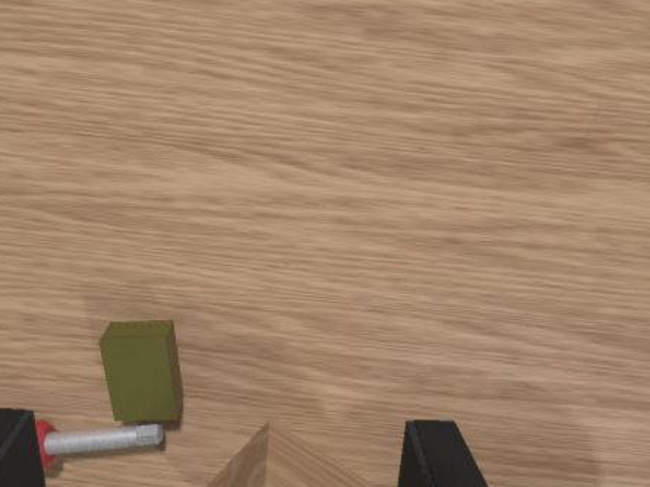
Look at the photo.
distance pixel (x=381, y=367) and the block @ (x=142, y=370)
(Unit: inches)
4.2
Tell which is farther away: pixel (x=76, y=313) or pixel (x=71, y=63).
pixel (x=76, y=313)
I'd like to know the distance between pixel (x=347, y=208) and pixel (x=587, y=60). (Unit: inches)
4.0
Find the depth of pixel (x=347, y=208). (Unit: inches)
9.4
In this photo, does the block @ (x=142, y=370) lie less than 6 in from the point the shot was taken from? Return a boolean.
false
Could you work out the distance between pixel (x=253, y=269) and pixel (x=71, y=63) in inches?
4.2
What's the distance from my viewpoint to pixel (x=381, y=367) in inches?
10.5
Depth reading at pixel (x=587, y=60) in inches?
8.8
